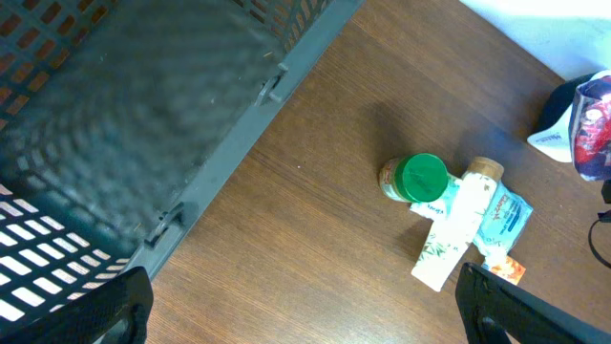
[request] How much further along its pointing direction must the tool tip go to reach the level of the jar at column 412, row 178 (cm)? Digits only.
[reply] 29.0
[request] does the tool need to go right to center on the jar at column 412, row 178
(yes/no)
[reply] yes
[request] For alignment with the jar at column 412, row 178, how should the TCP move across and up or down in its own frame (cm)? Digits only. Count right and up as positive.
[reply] 13.9, -11.3
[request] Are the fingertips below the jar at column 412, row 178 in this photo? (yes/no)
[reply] yes
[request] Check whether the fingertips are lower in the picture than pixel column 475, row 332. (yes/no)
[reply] no
